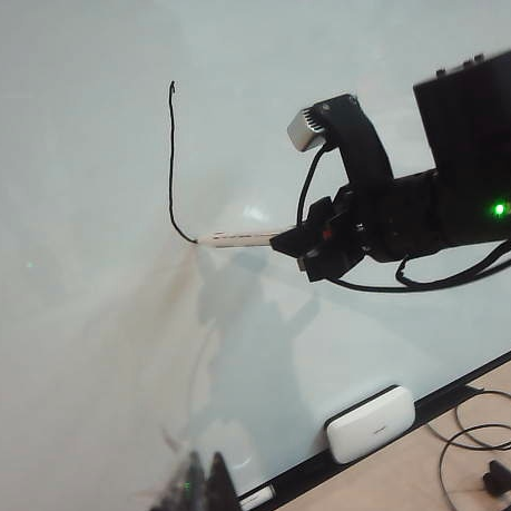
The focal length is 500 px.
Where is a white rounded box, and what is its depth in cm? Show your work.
Pixel: (371, 423)
Edges: (328, 447), (413, 401)
Size in the image = sqrt((413 - 328)^2 + (447 - 401)^2) = 97 px
True size ≈ 13.3 cm
Depth = focal length * true size / size in the image = 500 * 13.3 / 97 = 68.6 cm
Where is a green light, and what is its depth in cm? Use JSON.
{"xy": [498, 207], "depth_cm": 29.5}
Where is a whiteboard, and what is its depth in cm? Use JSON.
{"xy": [32, 279], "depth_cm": 46.9}
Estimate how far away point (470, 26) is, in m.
0.578
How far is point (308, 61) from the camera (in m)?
0.515
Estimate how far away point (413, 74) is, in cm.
56.8
